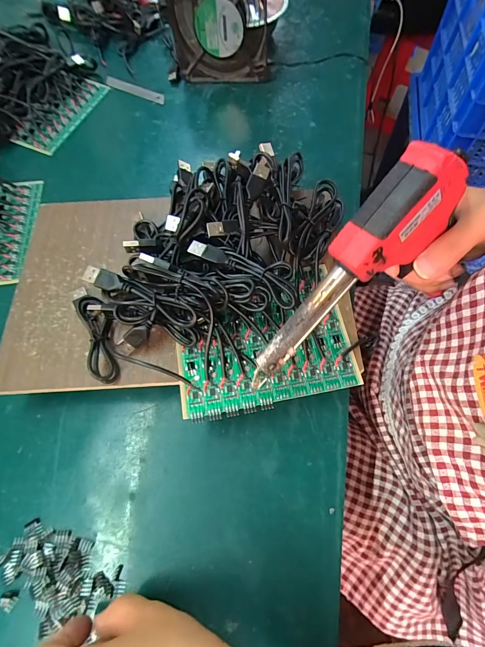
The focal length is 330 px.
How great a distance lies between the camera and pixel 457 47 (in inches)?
28.46

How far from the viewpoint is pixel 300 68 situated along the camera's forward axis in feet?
1.585

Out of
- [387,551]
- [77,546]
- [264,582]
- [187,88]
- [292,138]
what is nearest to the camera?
[264,582]

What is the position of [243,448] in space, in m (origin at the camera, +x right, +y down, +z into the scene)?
(0.002, 0.105, 0.268)

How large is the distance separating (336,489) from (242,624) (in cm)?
11.0

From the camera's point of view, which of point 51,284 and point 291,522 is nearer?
point 291,522

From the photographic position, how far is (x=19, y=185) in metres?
0.412

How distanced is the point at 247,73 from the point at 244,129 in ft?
0.313

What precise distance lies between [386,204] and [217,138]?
0.328 metres

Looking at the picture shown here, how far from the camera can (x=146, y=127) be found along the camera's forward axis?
45.3 centimetres

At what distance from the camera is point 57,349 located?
0.935ft

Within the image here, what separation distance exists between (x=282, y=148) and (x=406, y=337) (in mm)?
279

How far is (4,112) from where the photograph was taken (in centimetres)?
43.6

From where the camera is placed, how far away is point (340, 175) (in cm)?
39.4

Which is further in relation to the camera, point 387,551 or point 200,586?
point 387,551

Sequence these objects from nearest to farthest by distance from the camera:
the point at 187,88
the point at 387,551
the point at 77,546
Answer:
the point at 77,546 < the point at 387,551 < the point at 187,88

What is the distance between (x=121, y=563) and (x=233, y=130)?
1.602 feet

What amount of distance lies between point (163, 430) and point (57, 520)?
0.100 m

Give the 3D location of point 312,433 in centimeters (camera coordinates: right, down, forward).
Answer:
(6.0, 9.4, 26.8)

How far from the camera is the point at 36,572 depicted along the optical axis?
0.785 feet

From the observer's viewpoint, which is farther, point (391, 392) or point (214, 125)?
point (214, 125)

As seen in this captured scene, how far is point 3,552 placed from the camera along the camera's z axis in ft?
0.822

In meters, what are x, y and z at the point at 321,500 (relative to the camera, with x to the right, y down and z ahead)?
(0.063, 0.138, 0.243)
